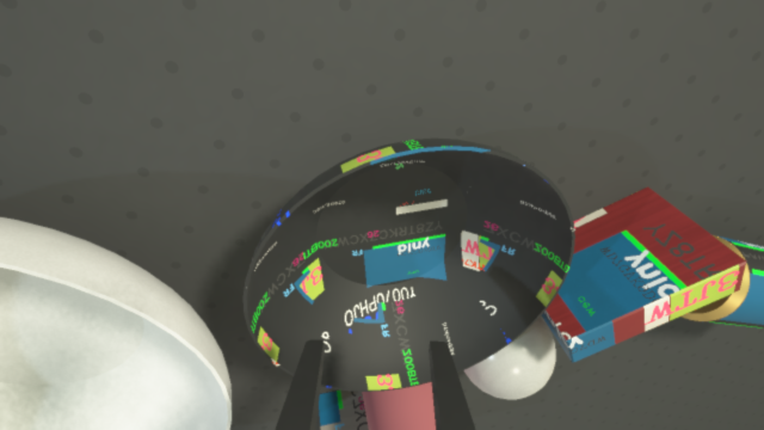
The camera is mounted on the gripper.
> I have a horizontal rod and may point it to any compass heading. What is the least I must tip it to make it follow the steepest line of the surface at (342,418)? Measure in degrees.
90 degrees.
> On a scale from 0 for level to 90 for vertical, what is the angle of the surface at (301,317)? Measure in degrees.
54 degrees.
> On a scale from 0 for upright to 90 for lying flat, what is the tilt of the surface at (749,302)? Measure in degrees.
77 degrees.
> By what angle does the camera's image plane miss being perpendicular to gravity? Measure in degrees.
39 degrees.
